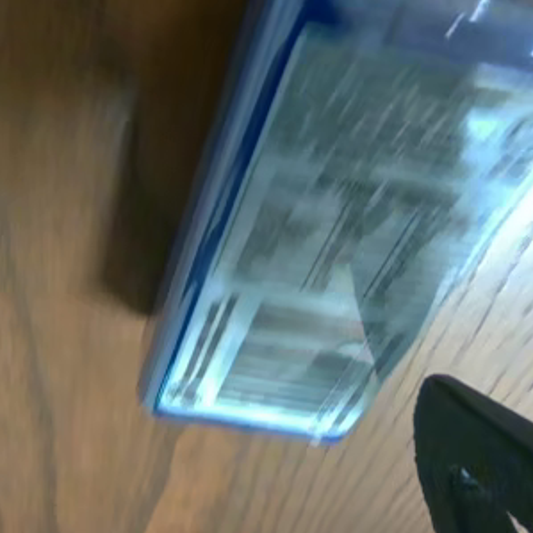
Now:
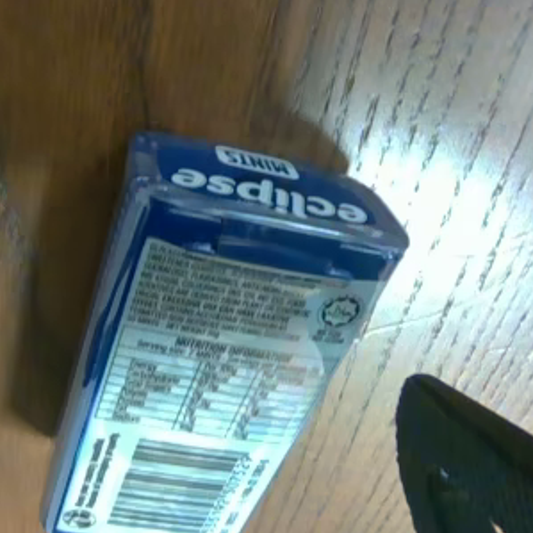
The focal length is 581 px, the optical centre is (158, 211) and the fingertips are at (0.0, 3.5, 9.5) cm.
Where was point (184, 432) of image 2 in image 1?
[313, 297]
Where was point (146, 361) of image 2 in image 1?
[279, 204]
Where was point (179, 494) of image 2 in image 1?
[297, 373]
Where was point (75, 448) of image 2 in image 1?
[185, 315]
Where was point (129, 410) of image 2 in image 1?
[253, 266]
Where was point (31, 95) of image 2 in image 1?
out of view
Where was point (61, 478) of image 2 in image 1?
[164, 354]
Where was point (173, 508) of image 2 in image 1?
[289, 389]
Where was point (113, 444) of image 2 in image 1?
[230, 308]
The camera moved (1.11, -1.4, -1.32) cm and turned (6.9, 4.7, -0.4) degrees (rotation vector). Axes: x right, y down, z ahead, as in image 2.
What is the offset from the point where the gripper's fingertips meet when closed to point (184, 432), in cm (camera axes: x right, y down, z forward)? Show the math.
Match in image 1: (313, 297)
Lens distortion: small
With the camera's turn undone = (313, 297) rotated by (-6.9, -4.7, 0.4) degrees = (265, 369)
Disparity in x = 265 − 184 = 81 px
Pixels from centre = 265 − 158 = 107 px
Depth = (focal length × move right − pixels from centre × move ahead) / disparity = (581 × 1.11 − 107 × (-1.32)) / 81 = (644.91 − (-141.24)) / 81 = 786.15 / 81 = 9.7 cm
Right of the camera = (x − centre x) × depth / focal length = (184 − 158) × 9.7 / 581 = 0.4 cm
Down from the camera = (y − centre y) × depth / focal length = (432 − 211) × 9.7 / 581 = 3.7 cm
From the fingertips = (right, down, depth) − fingertips = (0.4, 3.7, 9.7) − (0.0, 3.5, 9.5) = (0.4, 0.2, 0.2) cm
Would closing now pinch that exact spot? yes
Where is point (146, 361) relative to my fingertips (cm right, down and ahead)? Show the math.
Match in image 1: (279, 204)
Lens distortion: small
With the camera's turn undone = (279, 204) rotated by (-6.9, -4.7, 0.4) degrees = (230, 275)
Disparity in y = 275 − 361 = -86 px
Pixels from centre = 275 − 211 = 64 px
Depth = (focal length × move down − pixels from centre × move ahead) / disparity = (581 × (-1.4) − 64 × (-1.32)) / (-86) = (-813.4 − (-84.48)) / (-86) = -728.92 / (-86) = 8.5 cm
Right of the camera = (x − centre x) × depth / focal length = (146 − 158) × 8.5 / 581 = -0.2 cm
Down from the camera = (y − centre y) × depth / focal length = (361 − 211) × 8.5 / 581 = 2.2 cm
From the fingertips = (right, down, depth) − fingertips = (-0.2, 2.2, 8.5) − (0.0, 3.5, 9.5) = (-0.2, -1.3, -1.0) cm
Would closing now pinch that exact spot? maybe
